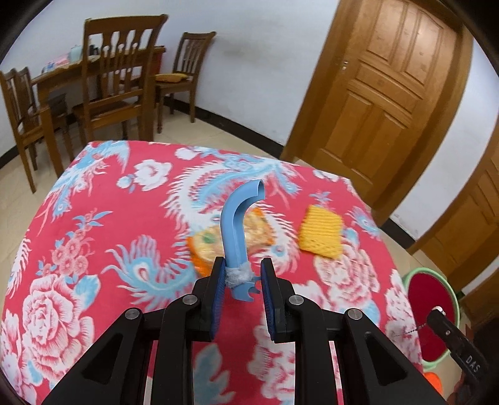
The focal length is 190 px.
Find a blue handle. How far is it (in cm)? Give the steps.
Position in the image: (248, 193)
Edge pixels: (226, 266), (249, 181)
Size in pixels = sqrt((249 - 226)^2 + (266 - 181)^2) = 88 px
True size ≈ 5.4 cm
Depth = focal length * true size / size in pixels = 190 * 5.4 / 88 = 11.7 cm
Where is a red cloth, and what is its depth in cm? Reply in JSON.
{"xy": [103, 248], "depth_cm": 16.3}
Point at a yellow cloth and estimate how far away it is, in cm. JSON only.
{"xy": [319, 236], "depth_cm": 23.5}
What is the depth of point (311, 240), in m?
0.224
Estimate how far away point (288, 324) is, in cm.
6.7
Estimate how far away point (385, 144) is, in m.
1.100
